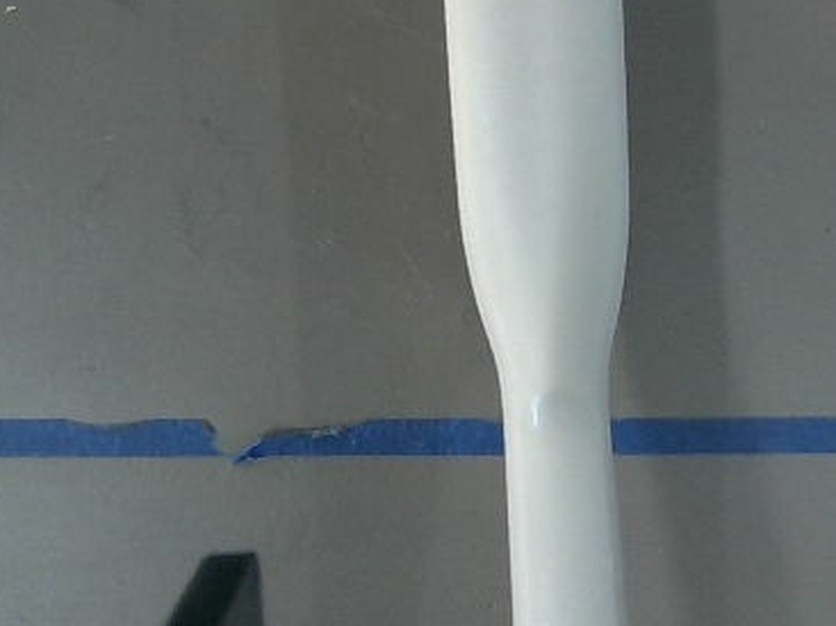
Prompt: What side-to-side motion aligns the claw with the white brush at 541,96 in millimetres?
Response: left: 4

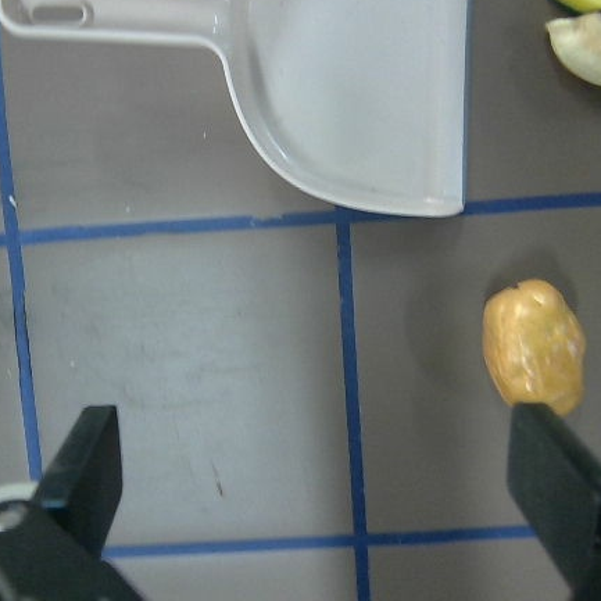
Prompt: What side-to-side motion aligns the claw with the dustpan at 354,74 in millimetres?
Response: right: 41

